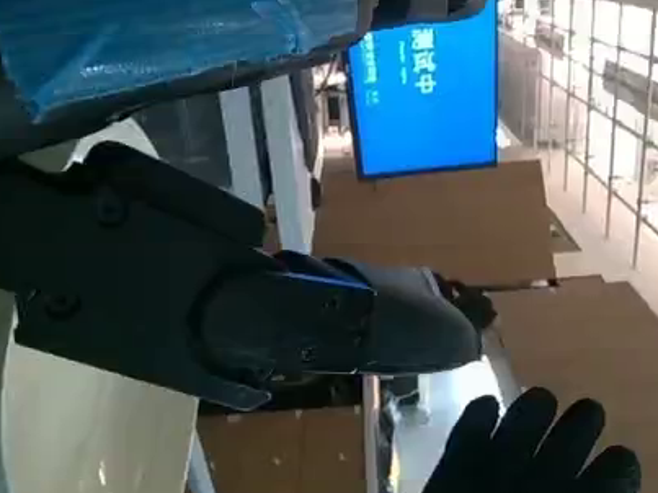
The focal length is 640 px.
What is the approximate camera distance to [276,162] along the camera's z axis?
1.35m

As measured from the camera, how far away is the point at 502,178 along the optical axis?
12.953ft

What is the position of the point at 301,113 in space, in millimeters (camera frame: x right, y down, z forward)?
(-62, -300, 1436)

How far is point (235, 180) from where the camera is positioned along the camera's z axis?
1.38m

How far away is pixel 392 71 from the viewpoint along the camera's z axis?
1443 millimetres

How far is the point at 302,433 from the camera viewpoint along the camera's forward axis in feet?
9.07

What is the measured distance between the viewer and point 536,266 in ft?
12.21

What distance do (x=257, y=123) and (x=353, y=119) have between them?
0.26m

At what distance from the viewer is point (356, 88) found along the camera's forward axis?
1464mm

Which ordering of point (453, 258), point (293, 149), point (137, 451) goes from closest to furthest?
1. point (137, 451)
2. point (293, 149)
3. point (453, 258)

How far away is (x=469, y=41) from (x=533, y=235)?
2586mm

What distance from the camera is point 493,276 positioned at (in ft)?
12.22

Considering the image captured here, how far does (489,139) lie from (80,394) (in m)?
1.26

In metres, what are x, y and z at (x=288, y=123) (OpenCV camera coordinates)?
(-0.083, -0.255, 1.318)

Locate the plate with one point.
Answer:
(20, 453)

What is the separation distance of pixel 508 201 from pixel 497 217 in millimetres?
133

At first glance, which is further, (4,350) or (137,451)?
(137,451)

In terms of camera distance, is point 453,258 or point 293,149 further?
point 453,258
